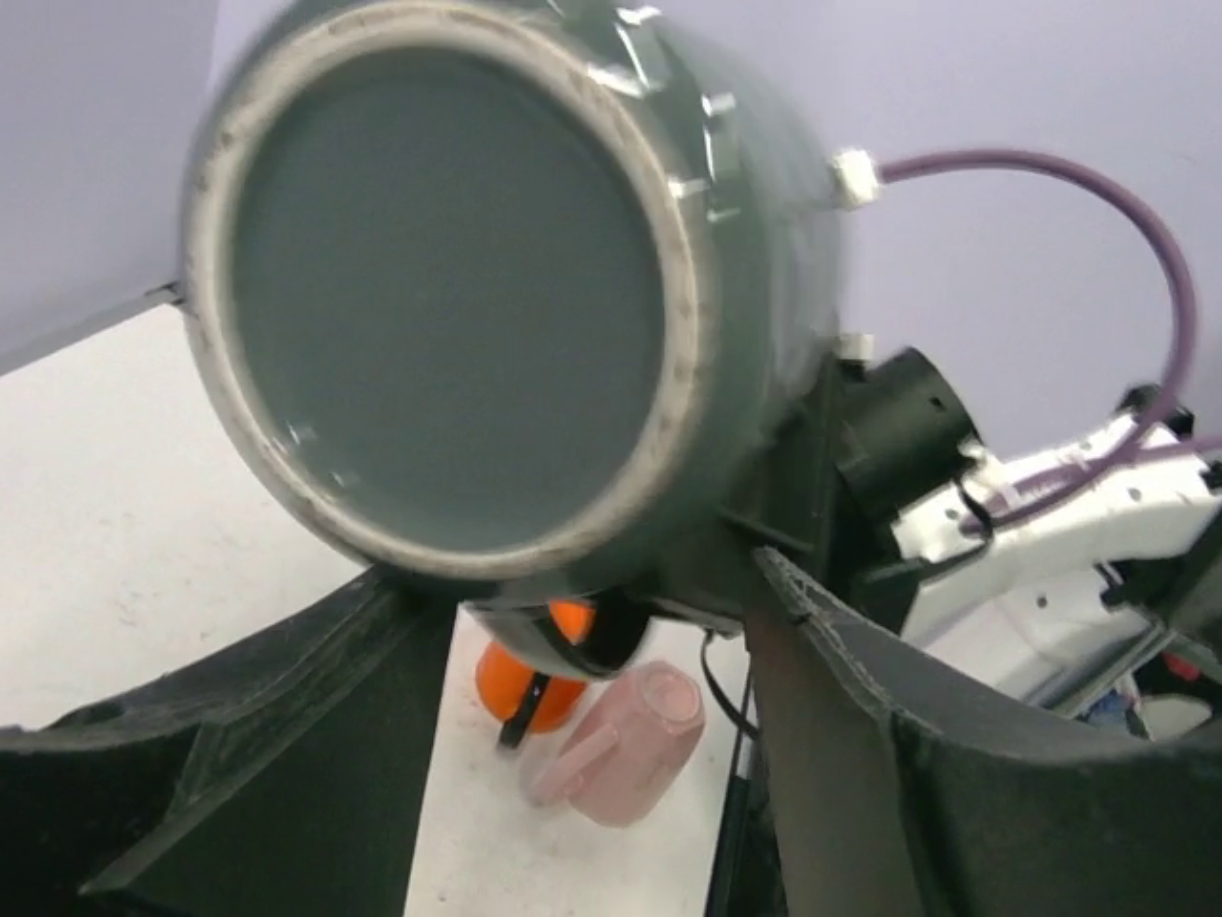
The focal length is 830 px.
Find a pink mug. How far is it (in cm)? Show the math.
Pixel: (611, 772)
Edges: (580, 810), (686, 677)
Apparent size = √((686 - 580)² + (810 - 677)²) = 170 px
Actual size ≈ 12.7 cm
Distance from the camera = focal length × actual size / apparent size = 830 × 12.7 / 170 = 62.0 cm
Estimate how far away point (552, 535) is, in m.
0.104
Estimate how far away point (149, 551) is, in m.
0.624
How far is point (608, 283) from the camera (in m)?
0.096
